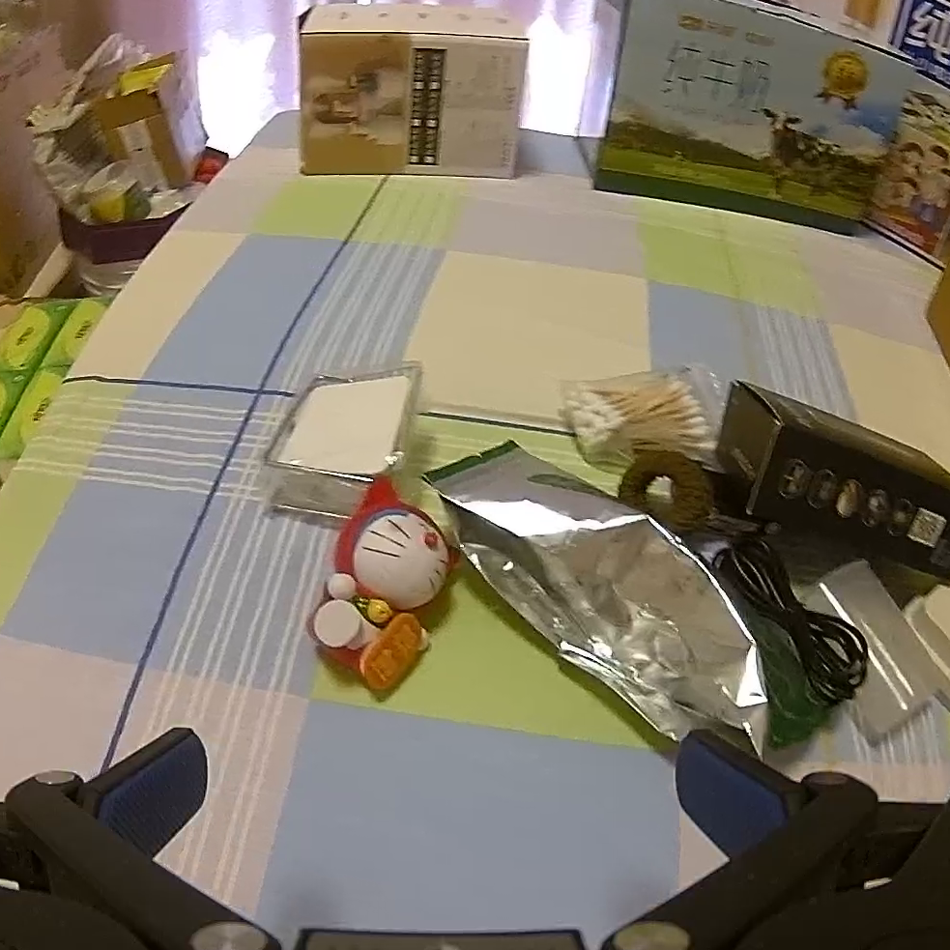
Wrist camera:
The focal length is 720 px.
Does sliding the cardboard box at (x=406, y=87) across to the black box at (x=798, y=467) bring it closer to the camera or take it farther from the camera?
Closer
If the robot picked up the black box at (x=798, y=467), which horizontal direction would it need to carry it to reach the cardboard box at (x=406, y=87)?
Left
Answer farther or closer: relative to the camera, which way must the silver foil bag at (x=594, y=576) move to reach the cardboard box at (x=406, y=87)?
Farther
